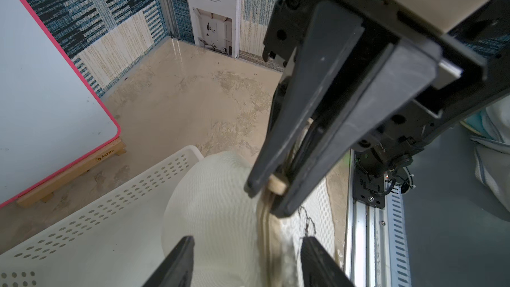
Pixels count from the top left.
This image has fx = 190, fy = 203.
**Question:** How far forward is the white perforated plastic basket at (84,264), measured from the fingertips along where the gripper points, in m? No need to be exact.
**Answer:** ~0.14 meters.

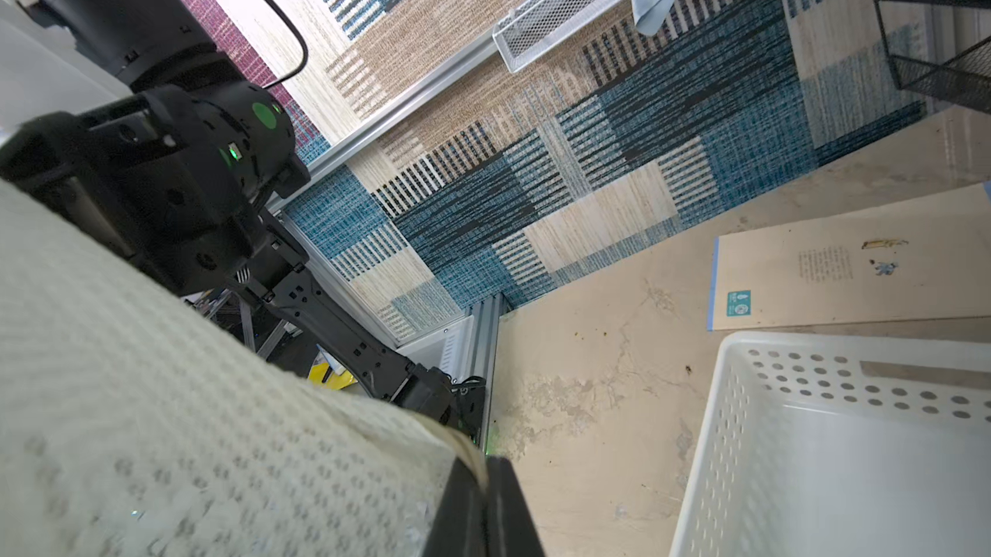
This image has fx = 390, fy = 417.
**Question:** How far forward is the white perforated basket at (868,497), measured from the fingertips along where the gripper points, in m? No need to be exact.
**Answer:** ~0.13 meters.

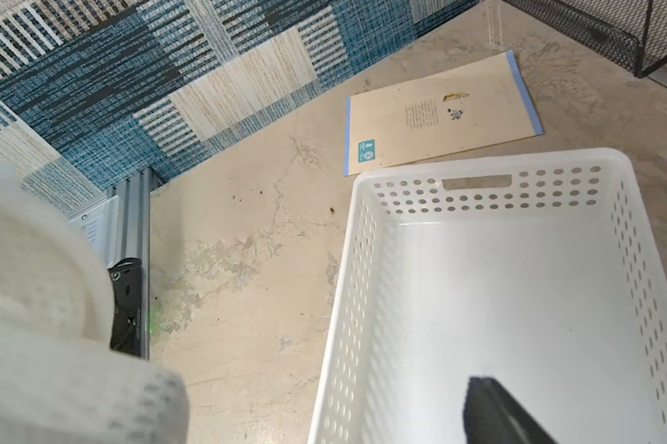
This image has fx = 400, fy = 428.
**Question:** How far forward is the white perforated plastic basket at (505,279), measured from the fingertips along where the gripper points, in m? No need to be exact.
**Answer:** ~0.26 meters.

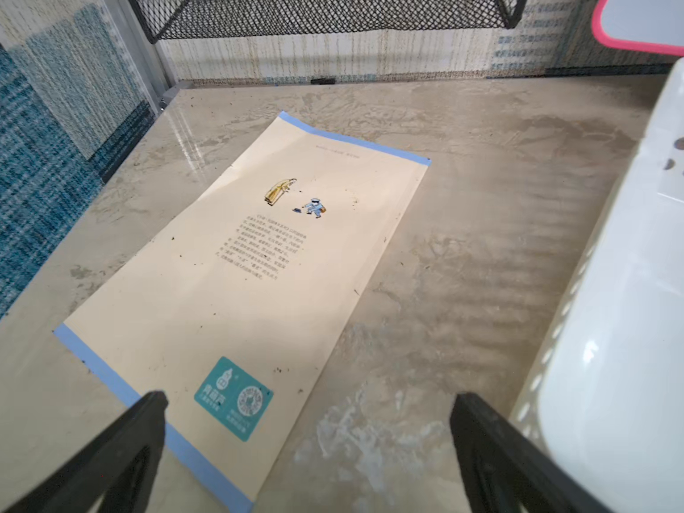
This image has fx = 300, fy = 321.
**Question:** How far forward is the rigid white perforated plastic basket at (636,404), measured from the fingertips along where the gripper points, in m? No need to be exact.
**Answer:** ~0.03 meters.

